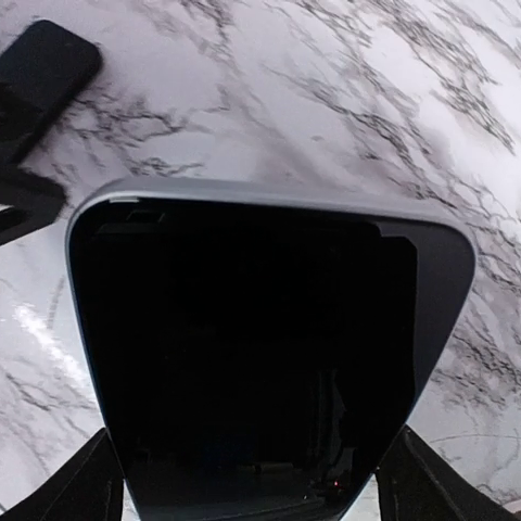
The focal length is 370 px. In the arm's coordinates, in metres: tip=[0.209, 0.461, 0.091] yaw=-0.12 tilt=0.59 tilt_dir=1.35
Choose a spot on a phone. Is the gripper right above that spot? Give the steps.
Phone: pixel (253, 317)
Where the gripper would land: (250, 447)
Gap right in the image ≈ 0.000 m
Gap up in the image ≈ 0.036 m
Image right, in the arm's axes = (cos(yaw), sin(yaw)) = (cos(-0.12), sin(-0.12)) = (0.993, -0.120)
Image up, in the arm's axes = (-sin(yaw), cos(yaw)) = (0.120, 0.993)
Move = gap right × image right + gap up × image up = 0.000 × (0.993, -0.120) + 0.036 × (0.120, 0.993) = (0.004, 0.036) m
Goal = tip + move = (0.209, 0.461) + (0.004, 0.036) = (0.213, 0.497) m
Length of the move = √(0.004² + 0.036²) = 0.036 m
Lined up (within 0.02 m)? 0.036 ≥ 0.02, so no
